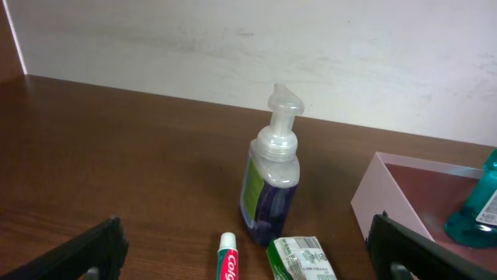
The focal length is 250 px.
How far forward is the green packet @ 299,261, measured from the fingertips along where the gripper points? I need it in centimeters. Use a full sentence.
Ignoring sideways offset, the green packet @ 299,261 is ahead of the fingertips along the gripper's axis by 9.3 cm.

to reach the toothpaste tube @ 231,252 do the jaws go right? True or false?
False.

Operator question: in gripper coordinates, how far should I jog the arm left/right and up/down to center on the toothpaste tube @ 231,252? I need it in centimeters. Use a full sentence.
The alignment correction needed for the toothpaste tube @ 231,252 in the end effector's frame is 1.7 cm left and 13.8 cm down.

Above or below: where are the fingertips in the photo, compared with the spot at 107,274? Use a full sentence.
In the photo, the fingertips are above the spot at 107,274.

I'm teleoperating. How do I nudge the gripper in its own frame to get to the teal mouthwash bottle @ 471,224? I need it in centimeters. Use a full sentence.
Using the gripper's own axes, the move from the fingertips to the teal mouthwash bottle @ 471,224 is 28.6 cm right, 16.5 cm down and 17.1 cm forward.

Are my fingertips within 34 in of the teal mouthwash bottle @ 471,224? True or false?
True.

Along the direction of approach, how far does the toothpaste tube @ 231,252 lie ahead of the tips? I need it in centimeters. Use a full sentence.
Counting only the direction the gripper points, the toothpaste tube @ 231,252 is ahead of the jaw tips by 10.5 cm.

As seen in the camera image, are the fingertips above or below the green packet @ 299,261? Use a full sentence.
The fingertips appear above the green packet @ 299,261 in the camera image.

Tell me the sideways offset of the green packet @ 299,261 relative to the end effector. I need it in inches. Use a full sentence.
Seen from the wrist camera, the green packet @ 299,261 is offset from the fingertips by 1.9 in right.

